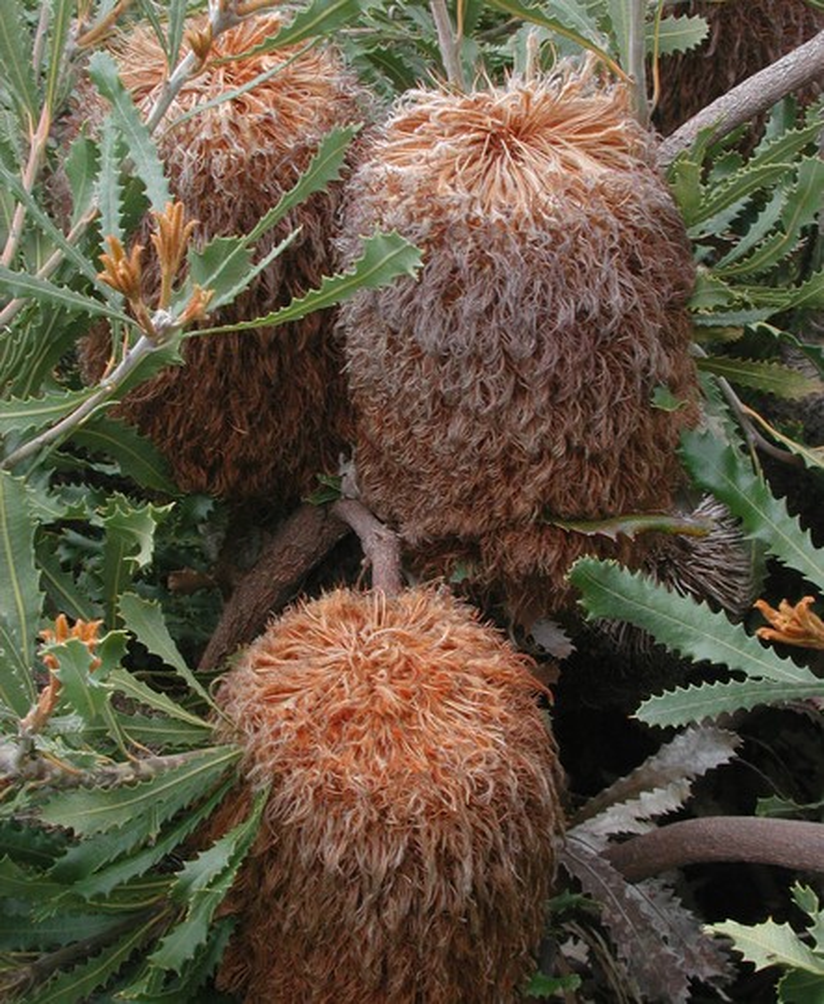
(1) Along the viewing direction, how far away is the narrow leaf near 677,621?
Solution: 602 mm
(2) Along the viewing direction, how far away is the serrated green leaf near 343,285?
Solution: 583 mm
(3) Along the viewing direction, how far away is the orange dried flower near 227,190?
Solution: 628 mm
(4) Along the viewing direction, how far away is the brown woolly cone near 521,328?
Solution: 594 mm
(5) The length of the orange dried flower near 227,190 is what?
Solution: 139 mm
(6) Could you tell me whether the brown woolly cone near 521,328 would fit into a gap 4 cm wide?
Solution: no
